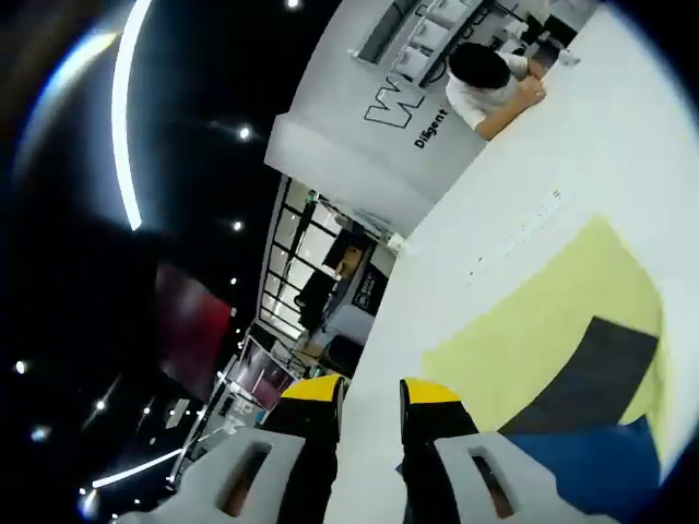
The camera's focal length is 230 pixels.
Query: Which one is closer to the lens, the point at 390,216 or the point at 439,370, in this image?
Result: The point at 439,370
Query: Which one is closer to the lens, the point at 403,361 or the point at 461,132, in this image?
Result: The point at 403,361
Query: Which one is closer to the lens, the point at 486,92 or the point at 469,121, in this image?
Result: The point at 486,92
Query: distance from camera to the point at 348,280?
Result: 99.7 inches
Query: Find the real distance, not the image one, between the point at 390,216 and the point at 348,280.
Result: 35.0 inches
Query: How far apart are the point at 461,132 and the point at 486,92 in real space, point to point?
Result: 61.5 inches
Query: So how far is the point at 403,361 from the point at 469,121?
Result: 38.5 inches
